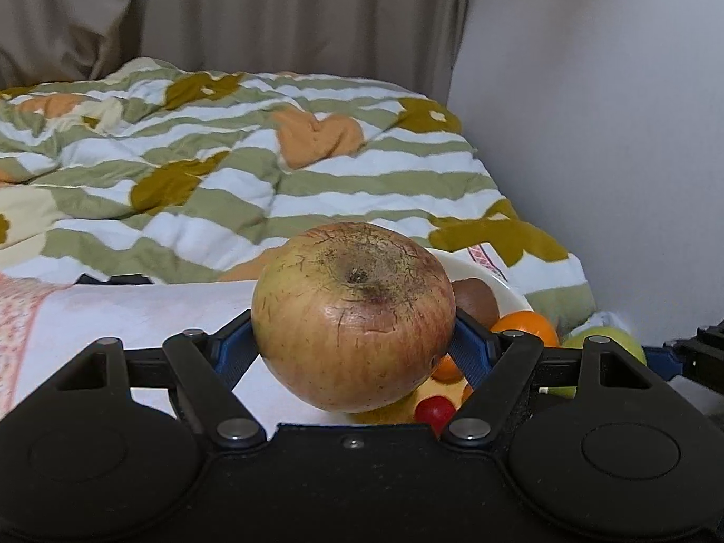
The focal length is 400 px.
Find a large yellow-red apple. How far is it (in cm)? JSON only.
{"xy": [352, 309], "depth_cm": 11.0}
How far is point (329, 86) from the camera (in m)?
1.137
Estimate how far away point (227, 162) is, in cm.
70.9
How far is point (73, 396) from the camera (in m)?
0.061
